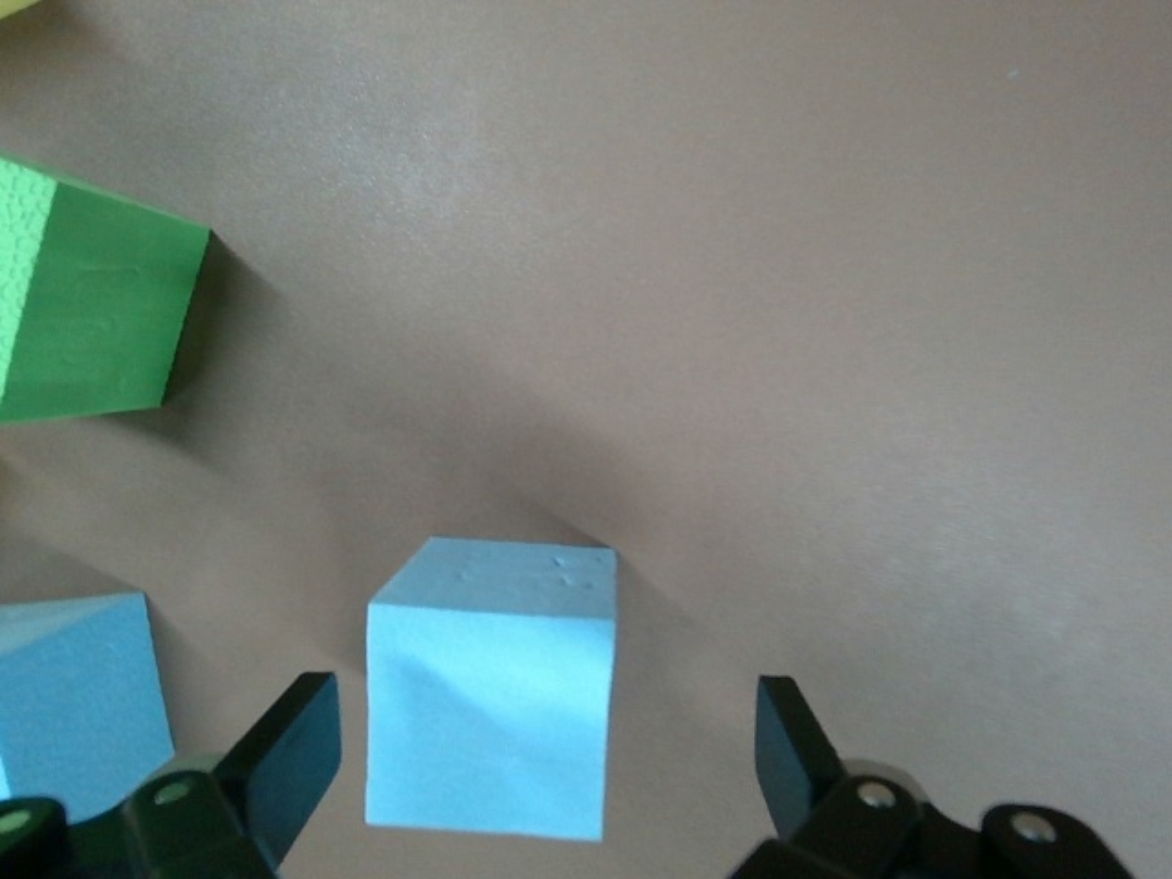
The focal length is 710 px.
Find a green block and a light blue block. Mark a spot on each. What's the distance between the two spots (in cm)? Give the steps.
Green block: at (99, 270), depth: about 18.2 cm
Light blue block: at (489, 636), depth: about 17.0 cm
Difference across the image: about 13.8 cm
Depth difference = 18.2 - 17.0 = 1.2 cm
Distance = sqrt(difference across the image^2 + depth difference^2) = sqrt(13.8^2 + 1.2^2) = 13.9 cm
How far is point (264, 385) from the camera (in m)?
0.23
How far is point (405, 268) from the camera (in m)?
0.22
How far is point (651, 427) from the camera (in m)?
0.22
